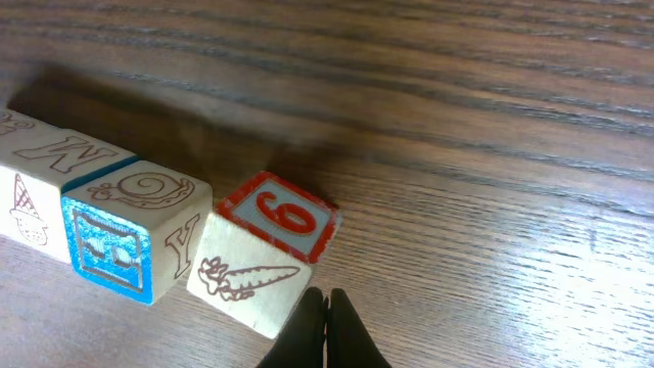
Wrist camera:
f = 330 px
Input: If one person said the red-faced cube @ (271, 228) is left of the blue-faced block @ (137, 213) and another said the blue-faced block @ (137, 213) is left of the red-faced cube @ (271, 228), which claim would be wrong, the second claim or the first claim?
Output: The first claim
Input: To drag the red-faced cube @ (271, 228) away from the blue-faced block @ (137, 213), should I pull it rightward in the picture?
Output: Yes
